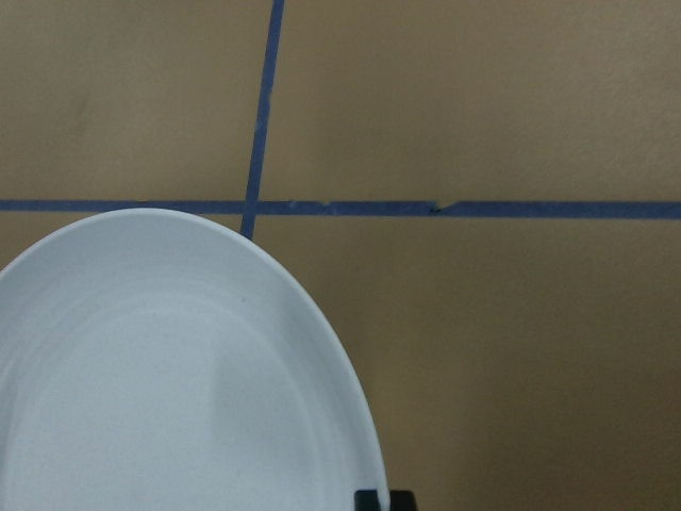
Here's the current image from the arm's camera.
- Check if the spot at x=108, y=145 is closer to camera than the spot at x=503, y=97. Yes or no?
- no
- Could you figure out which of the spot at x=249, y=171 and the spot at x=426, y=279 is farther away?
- the spot at x=249, y=171
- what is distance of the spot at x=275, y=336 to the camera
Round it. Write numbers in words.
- nineteen centimetres
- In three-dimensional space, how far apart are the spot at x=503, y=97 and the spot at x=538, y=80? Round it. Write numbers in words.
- two centimetres
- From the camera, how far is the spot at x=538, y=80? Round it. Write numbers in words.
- thirty centimetres
